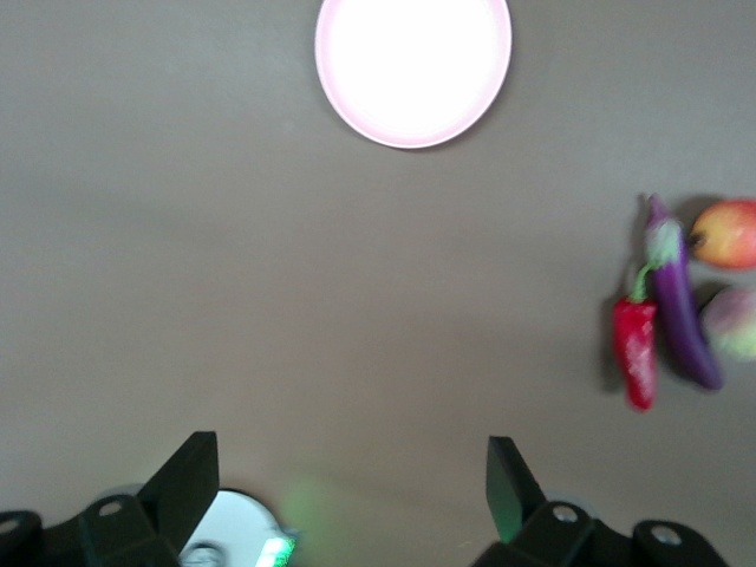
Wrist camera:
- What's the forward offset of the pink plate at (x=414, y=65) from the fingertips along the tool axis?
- 34.4 centimeters
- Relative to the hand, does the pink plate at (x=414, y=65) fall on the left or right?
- right
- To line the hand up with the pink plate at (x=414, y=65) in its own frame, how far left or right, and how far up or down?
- right 4.4 centimeters, up 27.0 centimeters
